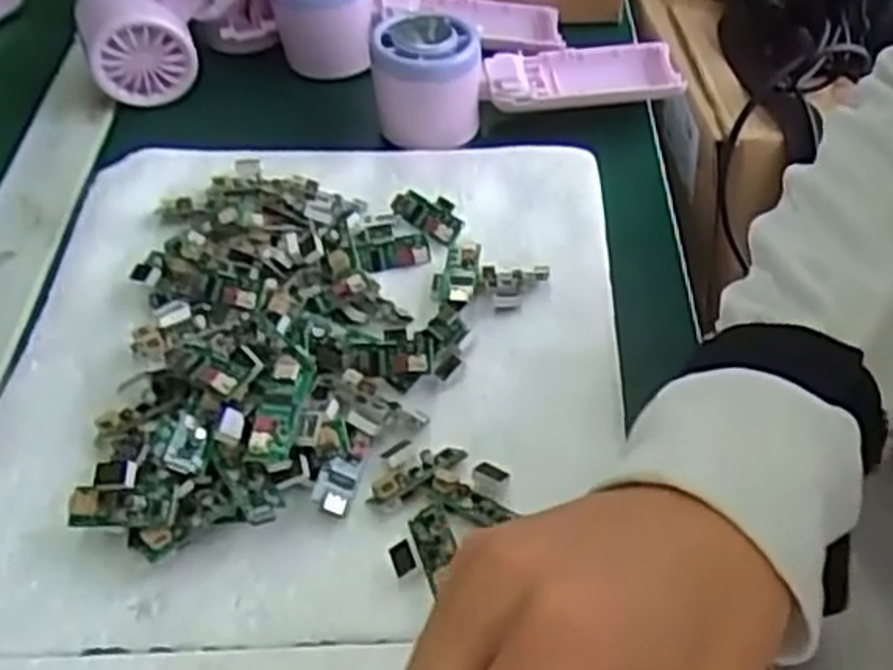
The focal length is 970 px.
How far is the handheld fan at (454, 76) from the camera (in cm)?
52.5
